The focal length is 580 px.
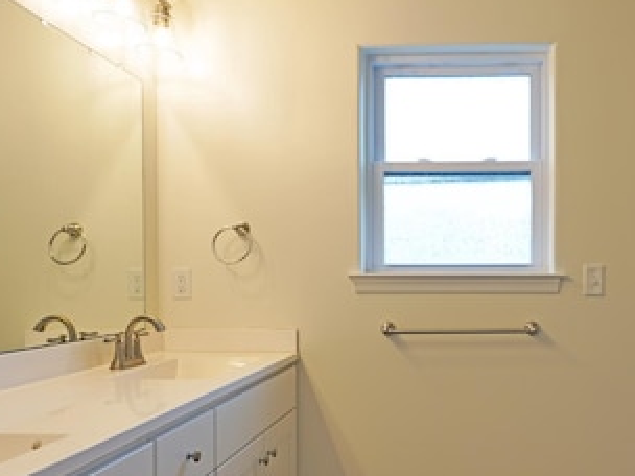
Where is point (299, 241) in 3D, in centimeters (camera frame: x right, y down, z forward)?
(-5, 2, 223)

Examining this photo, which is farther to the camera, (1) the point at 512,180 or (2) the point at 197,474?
(1) the point at 512,180

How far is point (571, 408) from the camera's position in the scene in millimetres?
1944

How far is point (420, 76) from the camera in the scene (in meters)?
2.29

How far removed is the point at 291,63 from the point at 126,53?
21.5 inches

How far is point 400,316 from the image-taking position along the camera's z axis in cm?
212

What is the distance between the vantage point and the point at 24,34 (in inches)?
70.8

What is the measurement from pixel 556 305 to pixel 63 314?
5.18 ft

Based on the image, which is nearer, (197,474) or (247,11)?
(197,474)

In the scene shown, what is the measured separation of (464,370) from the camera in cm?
205

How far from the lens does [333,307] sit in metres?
2.18

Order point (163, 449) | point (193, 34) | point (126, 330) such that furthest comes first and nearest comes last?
1. point (193, 34)
2. point (126, 330)
3. point (163, 449)

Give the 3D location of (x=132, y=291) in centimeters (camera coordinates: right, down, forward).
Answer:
(-61, 20, 221)

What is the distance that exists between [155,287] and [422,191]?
106 cm

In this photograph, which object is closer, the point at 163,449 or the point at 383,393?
the point at 163,449

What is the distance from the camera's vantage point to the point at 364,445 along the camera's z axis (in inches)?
83.5

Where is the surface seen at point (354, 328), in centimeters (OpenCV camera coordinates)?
(15, 34, 216)

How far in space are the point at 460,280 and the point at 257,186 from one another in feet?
2.71

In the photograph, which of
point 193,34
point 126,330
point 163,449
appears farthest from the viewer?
point 193,34

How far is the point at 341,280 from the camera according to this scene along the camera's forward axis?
7.15ft

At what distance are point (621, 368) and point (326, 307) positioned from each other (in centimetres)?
111

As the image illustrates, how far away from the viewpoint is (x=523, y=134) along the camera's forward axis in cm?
217

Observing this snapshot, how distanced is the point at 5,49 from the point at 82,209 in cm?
47
